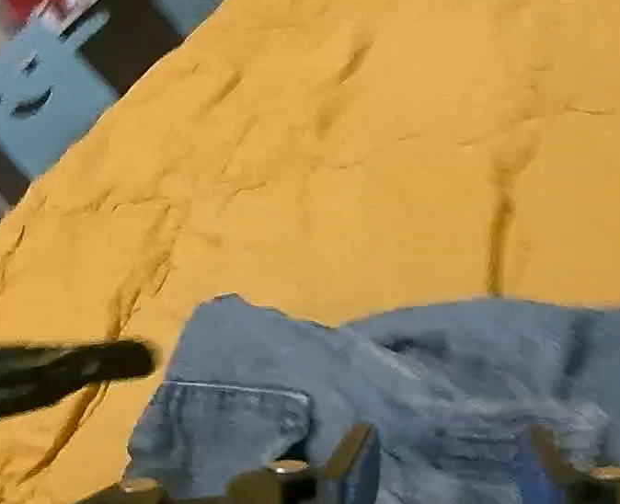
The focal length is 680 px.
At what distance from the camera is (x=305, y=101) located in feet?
2.133

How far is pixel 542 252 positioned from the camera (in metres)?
0.315

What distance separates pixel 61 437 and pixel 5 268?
1.374 ft

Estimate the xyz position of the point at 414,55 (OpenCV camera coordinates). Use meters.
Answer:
(0.088, -0.173, 0.588)

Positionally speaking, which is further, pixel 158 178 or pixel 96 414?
pixel 158 178

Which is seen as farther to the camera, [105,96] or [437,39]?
[105,96]

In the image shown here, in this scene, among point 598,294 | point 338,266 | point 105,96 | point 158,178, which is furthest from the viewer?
point 105,96

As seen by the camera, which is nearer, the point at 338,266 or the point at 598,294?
the point at 598,294

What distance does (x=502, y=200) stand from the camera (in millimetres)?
362

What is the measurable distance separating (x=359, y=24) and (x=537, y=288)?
51.7cm

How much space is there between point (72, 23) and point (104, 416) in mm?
2153

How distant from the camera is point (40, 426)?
0.501 metres

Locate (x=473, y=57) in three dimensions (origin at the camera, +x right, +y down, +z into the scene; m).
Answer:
(0.123, -0.153, 0.515)

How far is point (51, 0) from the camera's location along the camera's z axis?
255.3cm

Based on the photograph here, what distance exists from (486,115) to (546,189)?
4.39 inches

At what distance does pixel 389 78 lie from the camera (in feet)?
1.920

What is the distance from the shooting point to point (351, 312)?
0.378 metres

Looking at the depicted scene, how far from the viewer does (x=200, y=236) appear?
57.2 centimetres

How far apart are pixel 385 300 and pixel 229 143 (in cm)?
37.0

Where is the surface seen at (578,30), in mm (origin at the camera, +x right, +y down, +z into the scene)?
(184, -160, 447)

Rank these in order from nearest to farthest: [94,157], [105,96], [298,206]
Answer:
[298,206] < [94,157] < [105,96]

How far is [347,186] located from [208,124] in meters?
0.329

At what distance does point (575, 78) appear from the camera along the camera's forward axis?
1.320 feet
